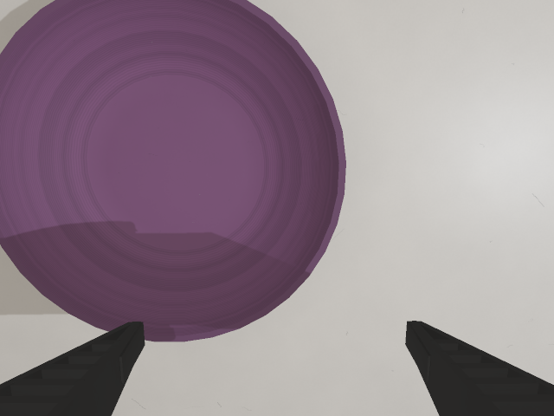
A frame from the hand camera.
side shift to align with the bowl at [165, 163]: 52 mm left
fingertip plane to the bowl at [165, 163]: 62 mm
Vertical TCP aim correction toward the bowl at [165, 163] (wrist cam): up
closest to fingertips between the spot at pixel [357, 221] and the spot at pixel [500, 11]: the spot at pixel [357, 221]
